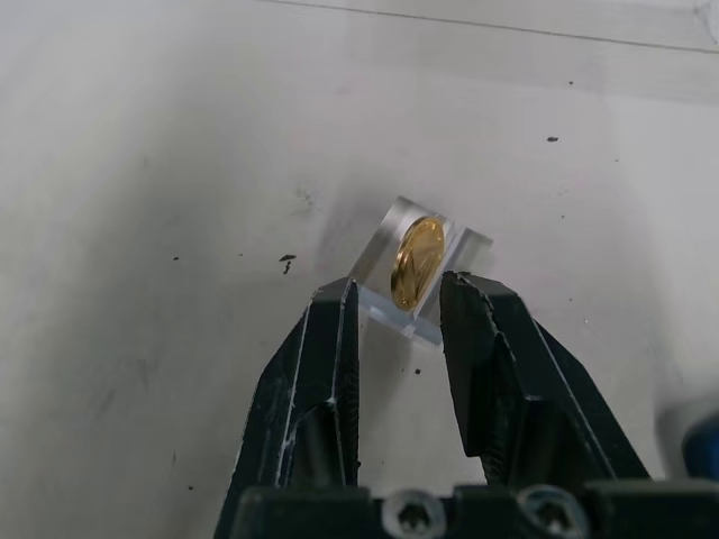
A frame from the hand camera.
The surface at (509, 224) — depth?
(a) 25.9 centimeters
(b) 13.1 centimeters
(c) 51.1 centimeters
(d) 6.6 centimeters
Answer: (b)
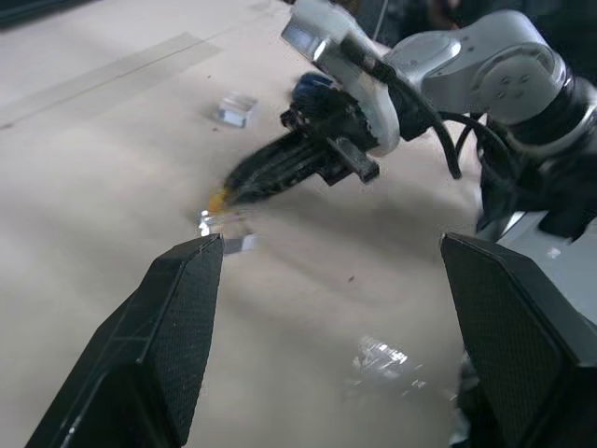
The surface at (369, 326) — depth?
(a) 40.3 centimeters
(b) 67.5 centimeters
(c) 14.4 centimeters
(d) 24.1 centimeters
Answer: (d)
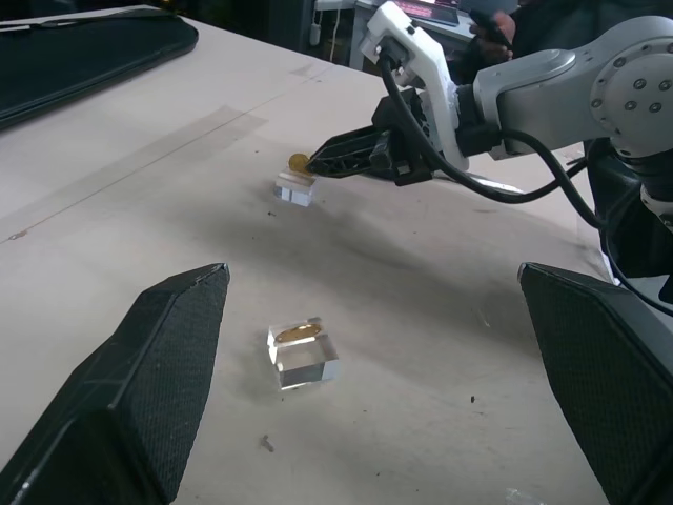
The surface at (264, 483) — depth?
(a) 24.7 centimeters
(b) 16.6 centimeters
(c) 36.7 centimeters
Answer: (b)
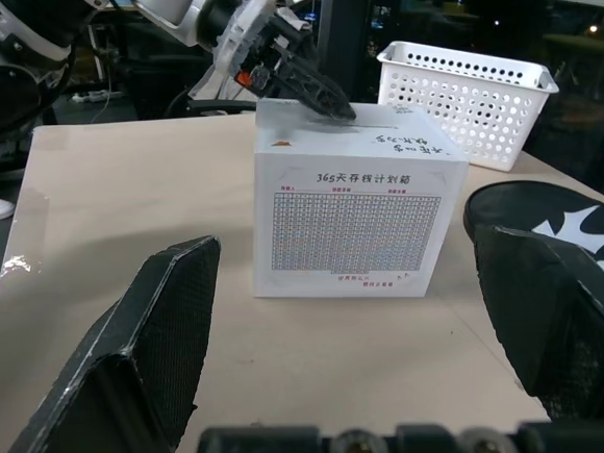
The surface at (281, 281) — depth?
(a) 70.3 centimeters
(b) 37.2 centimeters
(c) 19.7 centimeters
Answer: (b)
